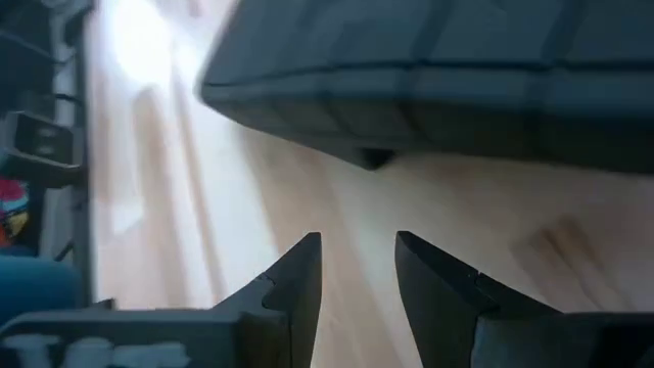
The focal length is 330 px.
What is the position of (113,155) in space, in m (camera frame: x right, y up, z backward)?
(-0.165, 0.023, -0.253)

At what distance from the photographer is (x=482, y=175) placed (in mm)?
127

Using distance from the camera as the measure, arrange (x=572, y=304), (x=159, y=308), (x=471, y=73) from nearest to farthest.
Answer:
(x=471, y=73), (x=572, y=304), (x=159, y=308)

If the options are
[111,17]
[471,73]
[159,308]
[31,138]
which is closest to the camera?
[471,73]

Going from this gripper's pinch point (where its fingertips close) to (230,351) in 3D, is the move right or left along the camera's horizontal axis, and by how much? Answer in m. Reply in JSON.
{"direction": "left", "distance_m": 0.022}

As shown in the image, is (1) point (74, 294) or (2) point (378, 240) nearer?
(2) point (378, 240)

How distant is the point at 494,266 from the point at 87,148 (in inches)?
12.05

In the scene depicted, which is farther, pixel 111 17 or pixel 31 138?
pixel 111 17

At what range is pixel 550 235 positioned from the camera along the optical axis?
0.366ft

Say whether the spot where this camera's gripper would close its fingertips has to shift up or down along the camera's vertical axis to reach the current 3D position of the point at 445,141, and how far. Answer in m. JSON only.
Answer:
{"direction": "up", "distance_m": 0.029}

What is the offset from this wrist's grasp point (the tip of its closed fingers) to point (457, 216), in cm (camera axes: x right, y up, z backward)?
(3.9, 0.7, -1.8)

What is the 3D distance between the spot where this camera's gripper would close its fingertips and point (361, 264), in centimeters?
3.3

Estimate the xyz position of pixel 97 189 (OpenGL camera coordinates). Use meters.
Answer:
(-0.175, -0.003, -0.249)

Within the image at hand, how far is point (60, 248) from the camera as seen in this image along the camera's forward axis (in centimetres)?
23.5

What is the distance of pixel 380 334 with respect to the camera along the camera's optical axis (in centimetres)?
12.7

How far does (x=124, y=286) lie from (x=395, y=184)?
178 millimetres

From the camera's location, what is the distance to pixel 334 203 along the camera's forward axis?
0.501 ft

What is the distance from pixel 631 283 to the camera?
3.88 inches

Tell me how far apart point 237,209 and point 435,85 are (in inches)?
5.33

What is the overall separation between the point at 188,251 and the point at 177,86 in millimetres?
126

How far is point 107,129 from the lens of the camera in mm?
269

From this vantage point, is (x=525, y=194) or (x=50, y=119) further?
(x=50, y=119)

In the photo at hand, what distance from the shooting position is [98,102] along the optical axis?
0.949 ft

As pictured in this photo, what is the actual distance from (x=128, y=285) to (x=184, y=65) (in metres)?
0.157

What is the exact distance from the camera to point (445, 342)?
7.2 centimetres

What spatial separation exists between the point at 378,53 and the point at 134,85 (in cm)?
26.1

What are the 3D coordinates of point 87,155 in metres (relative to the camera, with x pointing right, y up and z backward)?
(-0.196, 0.024, -0.267)
